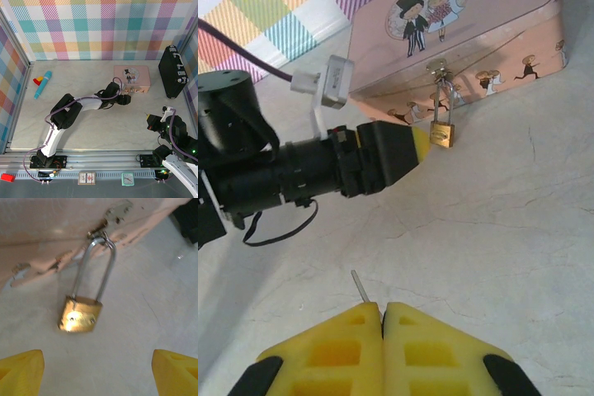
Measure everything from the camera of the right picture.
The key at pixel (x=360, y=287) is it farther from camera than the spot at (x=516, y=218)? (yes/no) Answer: yes
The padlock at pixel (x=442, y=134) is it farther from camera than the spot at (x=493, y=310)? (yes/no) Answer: yes
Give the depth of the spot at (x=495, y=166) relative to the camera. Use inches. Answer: The depth is 13.7 in.
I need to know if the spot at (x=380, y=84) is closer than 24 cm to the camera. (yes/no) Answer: no
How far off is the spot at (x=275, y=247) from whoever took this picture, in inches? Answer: I'd say 18.7 in.
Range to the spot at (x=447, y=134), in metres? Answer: Depth: 0.375 m.
